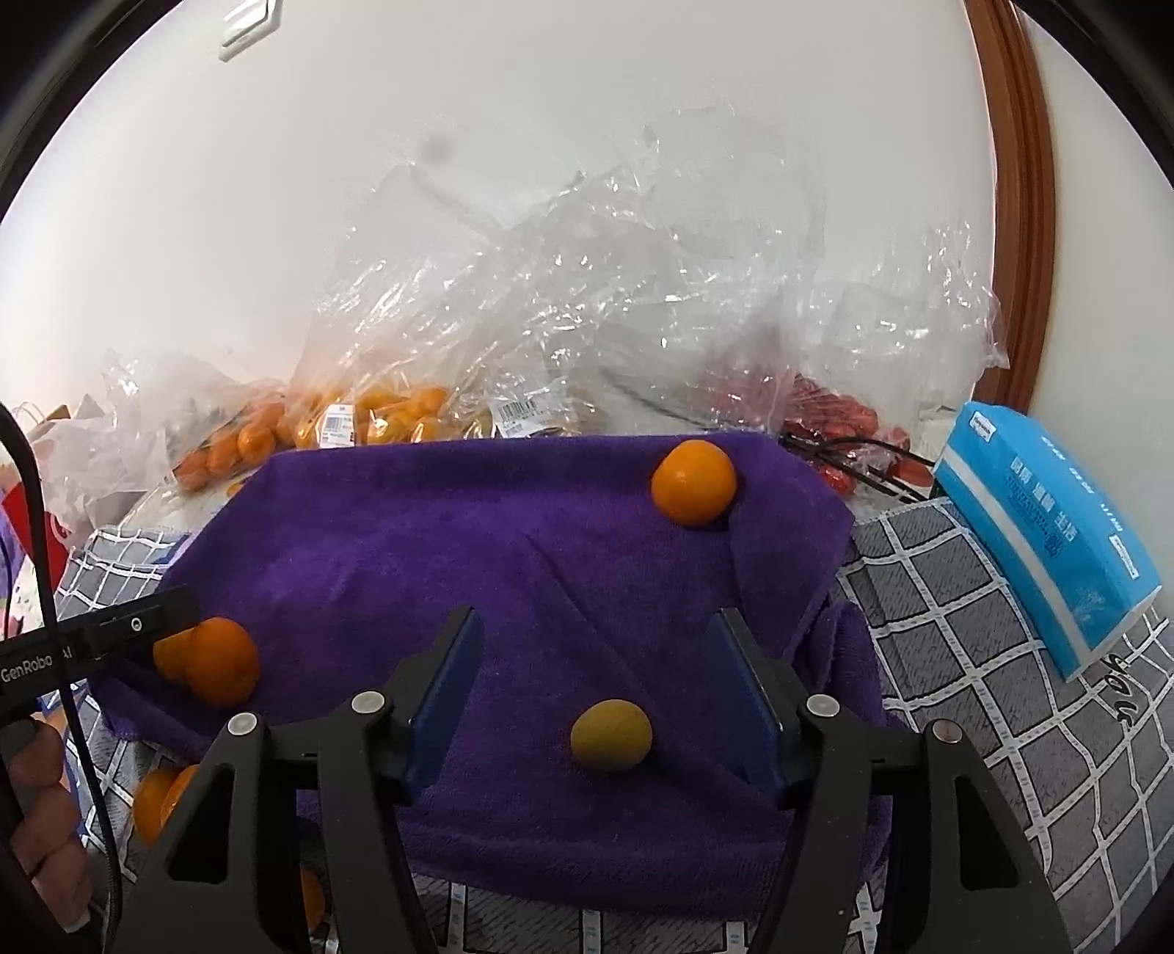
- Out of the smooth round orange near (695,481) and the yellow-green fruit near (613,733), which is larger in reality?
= smooth round orange
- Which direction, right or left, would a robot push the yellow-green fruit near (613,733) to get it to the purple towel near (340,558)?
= left
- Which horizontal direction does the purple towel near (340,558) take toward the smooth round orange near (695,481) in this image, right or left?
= right
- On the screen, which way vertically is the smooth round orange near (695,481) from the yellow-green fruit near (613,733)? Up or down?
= up
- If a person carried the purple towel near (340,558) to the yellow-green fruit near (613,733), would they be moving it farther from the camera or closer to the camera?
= closer
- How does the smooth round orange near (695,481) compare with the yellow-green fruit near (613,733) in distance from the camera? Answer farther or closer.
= farther
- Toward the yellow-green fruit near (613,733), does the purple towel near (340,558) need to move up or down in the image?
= down
